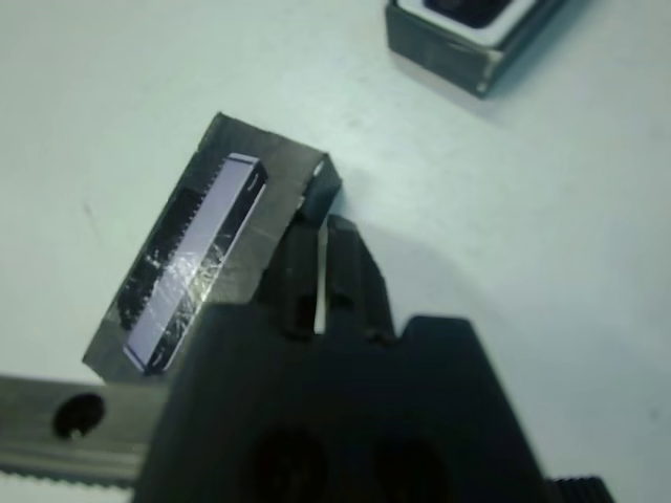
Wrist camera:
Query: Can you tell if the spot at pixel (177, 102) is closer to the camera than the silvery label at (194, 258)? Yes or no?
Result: no
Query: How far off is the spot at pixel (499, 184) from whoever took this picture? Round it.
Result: 11 centimeters from the camera.
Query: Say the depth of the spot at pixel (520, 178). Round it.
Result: 11 centimeters or so.
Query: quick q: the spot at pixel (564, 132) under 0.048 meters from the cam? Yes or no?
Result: no
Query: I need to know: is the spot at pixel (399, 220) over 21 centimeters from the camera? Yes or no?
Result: no
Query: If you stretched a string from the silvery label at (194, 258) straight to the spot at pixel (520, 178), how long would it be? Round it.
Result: Around 12 centimeters, point to point.
